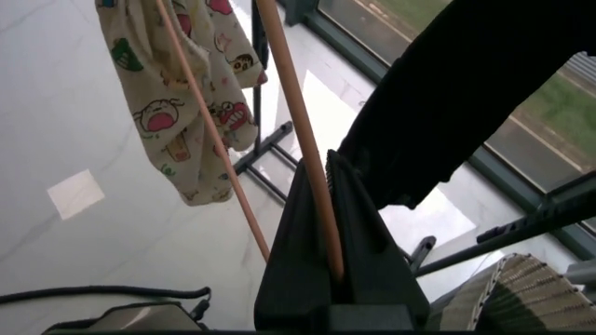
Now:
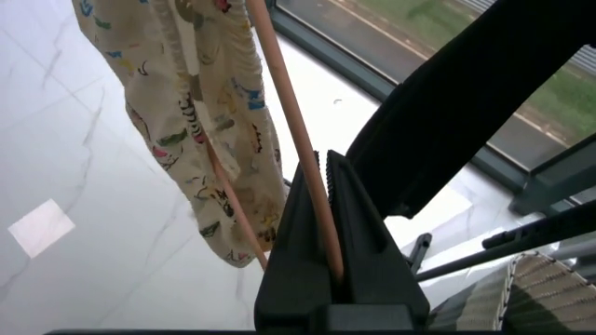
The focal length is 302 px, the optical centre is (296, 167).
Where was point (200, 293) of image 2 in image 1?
[211, 257]
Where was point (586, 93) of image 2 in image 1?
out of view
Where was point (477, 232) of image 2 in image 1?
hidden
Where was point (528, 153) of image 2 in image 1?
[546, 175]
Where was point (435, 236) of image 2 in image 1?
[439, 241]
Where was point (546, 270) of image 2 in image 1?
[537, 274]
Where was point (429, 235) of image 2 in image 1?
[433, 239]
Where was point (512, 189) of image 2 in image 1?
[526, 209]
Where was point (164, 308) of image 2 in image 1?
[177, 264]
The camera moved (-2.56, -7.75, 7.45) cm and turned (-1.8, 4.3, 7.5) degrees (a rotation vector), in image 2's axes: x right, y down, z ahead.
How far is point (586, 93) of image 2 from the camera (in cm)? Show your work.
Match in image 1: out of view, so can't triangulate
Depth ≈ 93.6 cm
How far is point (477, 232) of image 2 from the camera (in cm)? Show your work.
Match in image 1: hidden, so can't triangulate
Depth ≈ 115.4 cm
